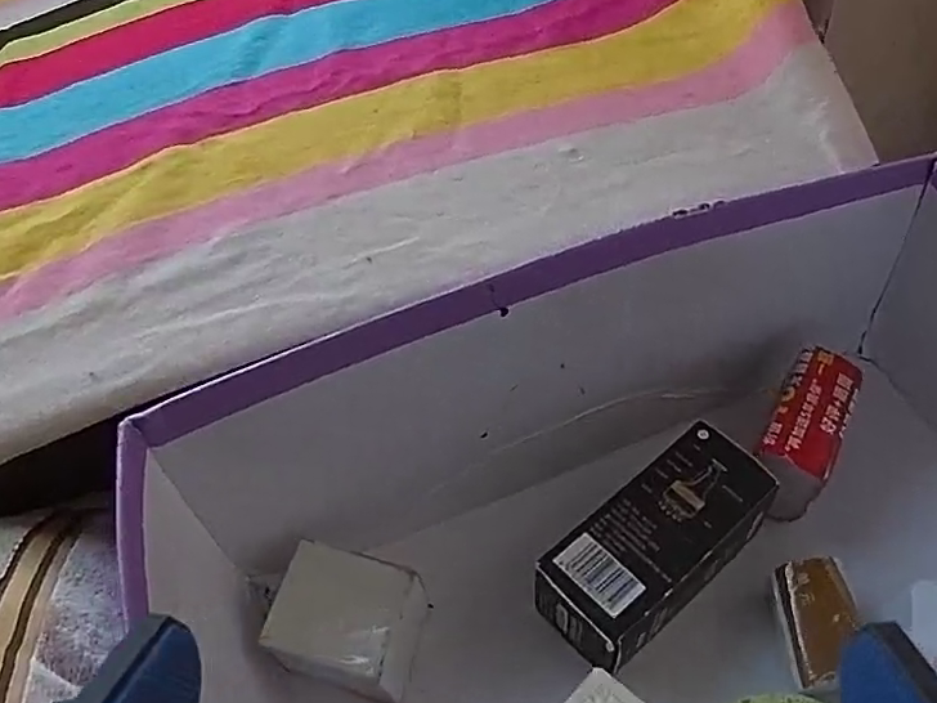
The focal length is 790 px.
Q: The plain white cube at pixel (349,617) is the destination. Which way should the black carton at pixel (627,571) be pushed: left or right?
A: left
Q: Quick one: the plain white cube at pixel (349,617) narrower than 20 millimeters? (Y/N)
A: N.
